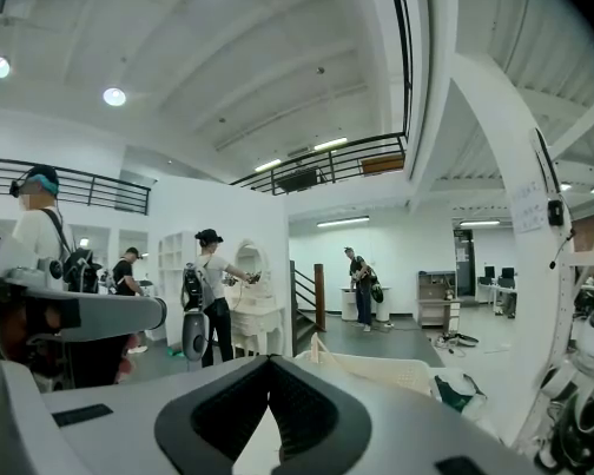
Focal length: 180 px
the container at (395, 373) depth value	0.39 m.
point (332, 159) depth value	3.94 m.
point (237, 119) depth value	5.21 m.
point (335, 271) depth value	4.43 m.
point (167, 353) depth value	1.78 m.
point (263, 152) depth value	6.98 m.
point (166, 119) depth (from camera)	4.26 m.
